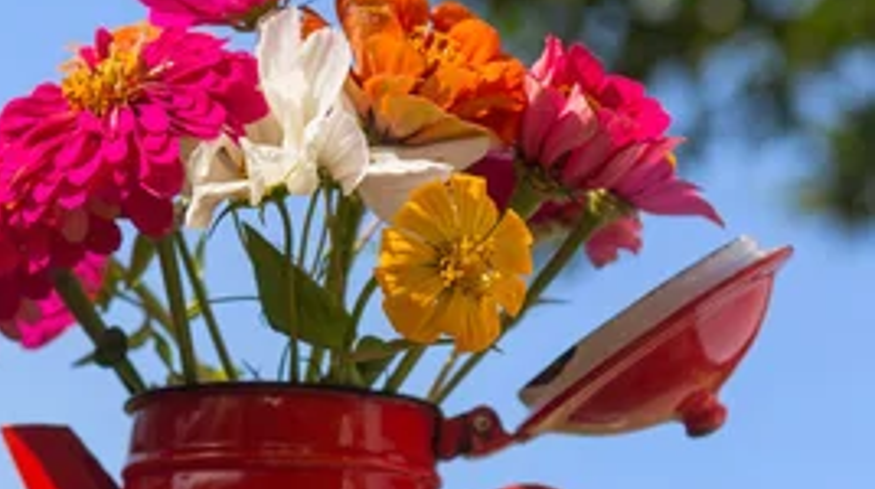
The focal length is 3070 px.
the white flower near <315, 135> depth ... 83.0 cm
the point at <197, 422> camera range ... 85.6 cm
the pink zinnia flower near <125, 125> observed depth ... 83.5 cm
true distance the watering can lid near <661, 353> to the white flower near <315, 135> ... 12.9 cm
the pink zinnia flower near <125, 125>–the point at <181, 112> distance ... 1.6 cm
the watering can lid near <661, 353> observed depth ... 88.4 cm
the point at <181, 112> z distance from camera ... 83.3 cm
